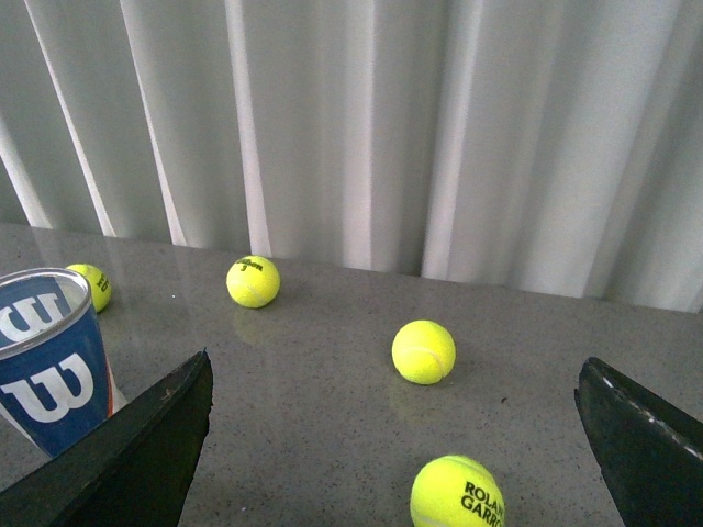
In the photo, does the tennis ball near (455, 493) appear to the left of the hand? Answer: No.
In the photo, does the navy can near (59, 392) appear to the left of the hand? Answer: Yes.
How far away from the viewer does the navy can near (59, 392) sit? Answer in a sentence. Answer: The camera is 23.0 cm from the navy can near (59, 392).
How far is it, along the gripper's heading, from the fingertips to the tennis ball near (455, 493)? Tell me briefly. Answer: Looks like 10.6 cm.
